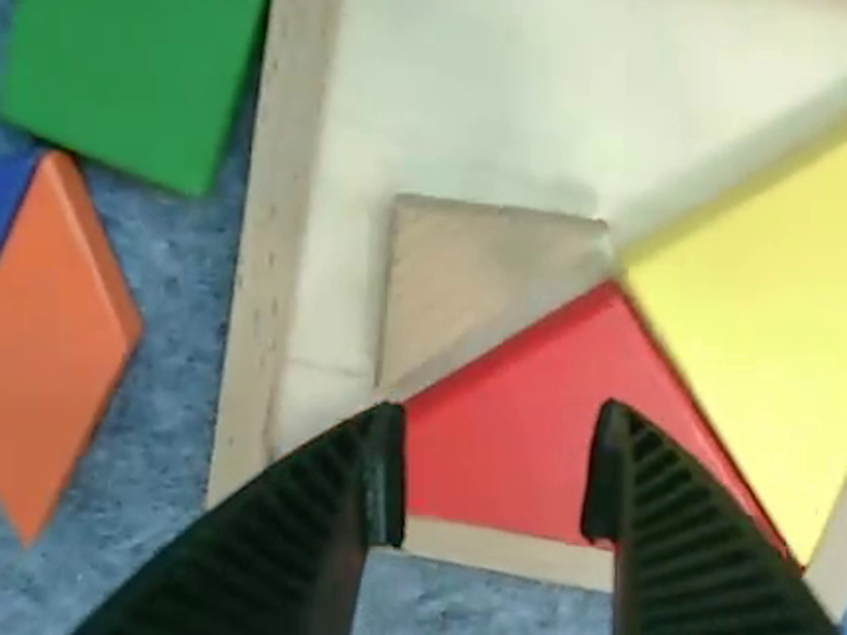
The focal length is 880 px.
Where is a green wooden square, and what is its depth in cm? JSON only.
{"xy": [130, 40], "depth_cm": 13.3}
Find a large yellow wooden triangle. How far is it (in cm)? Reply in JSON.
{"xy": [814, 303], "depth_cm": 14.4}
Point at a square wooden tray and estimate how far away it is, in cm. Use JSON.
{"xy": [285, 185], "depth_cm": 14.1}
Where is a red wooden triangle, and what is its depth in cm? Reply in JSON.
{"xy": [529, 421], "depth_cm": 15.2}
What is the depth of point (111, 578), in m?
0.177
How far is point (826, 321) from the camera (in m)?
0.145
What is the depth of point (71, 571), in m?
0.176
